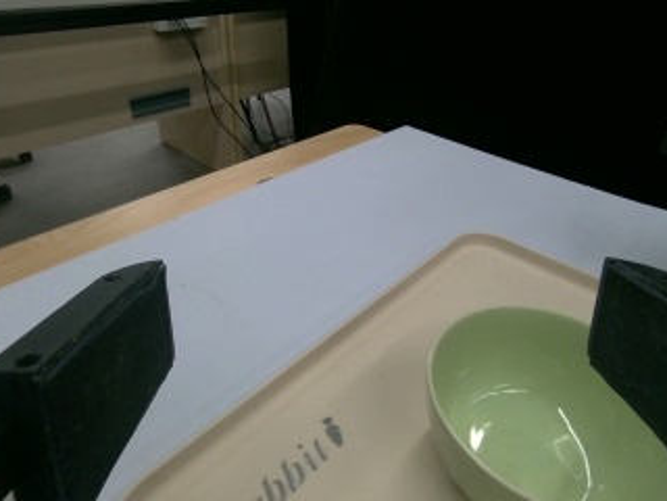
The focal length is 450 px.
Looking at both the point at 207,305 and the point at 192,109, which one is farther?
the point at 192,109

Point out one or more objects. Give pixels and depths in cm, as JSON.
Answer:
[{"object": "green bowl", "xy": [538, 408], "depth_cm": 27.0}, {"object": "tray", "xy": [380, 418], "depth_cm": 27.3}]

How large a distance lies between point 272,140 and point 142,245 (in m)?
1.566

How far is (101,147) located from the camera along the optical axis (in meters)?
1.935

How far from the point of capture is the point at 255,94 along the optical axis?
1.623 m

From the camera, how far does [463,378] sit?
26.6 centimetres

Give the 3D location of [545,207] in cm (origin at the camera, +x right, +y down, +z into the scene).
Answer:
(23.4, -4.7, 50.1)

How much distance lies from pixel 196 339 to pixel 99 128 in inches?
48.79

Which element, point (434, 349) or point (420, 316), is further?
point (420, 316)

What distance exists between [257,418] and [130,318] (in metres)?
0.212

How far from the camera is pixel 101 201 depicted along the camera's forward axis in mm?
1577

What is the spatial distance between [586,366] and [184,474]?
0.229 m

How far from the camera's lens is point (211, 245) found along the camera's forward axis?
0.414 metres

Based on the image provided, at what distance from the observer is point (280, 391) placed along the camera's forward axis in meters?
0.282

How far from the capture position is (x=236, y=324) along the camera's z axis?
1.099ft

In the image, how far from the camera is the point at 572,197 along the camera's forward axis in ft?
1.711

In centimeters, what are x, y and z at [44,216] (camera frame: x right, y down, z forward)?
(-95.6, -11.4, 148.5)

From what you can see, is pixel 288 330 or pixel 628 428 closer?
pixel 628 428
